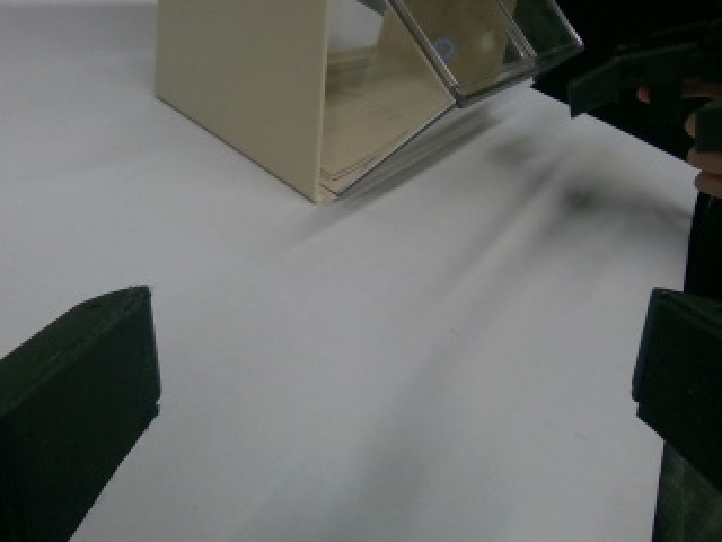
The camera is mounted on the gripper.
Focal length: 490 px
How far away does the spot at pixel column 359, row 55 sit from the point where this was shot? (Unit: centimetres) 44.6 cm
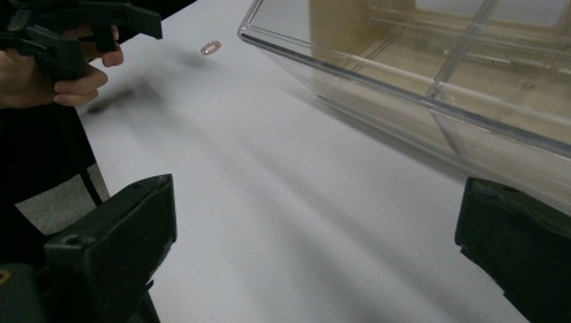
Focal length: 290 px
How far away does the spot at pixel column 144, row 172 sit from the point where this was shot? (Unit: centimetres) 26.0 cm
